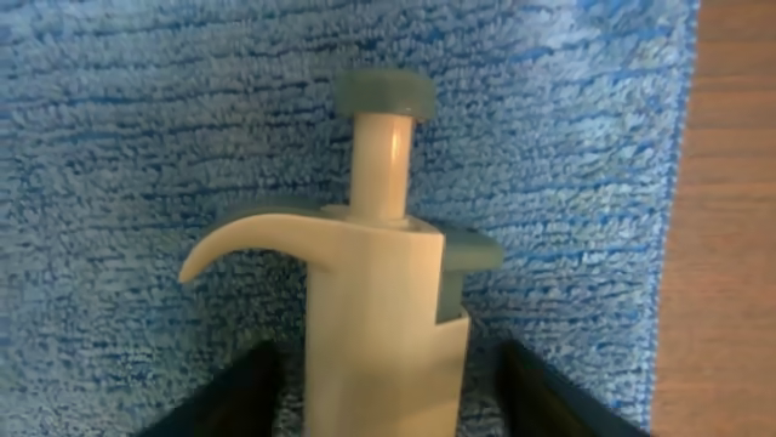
You point straight at the plunger button @ x=384, y=94 after moving zero centimetres to the right and six centimetres up.
Seen from the hand camera, aiming at the pipette @ x=382, y=328 calls for a shift up.
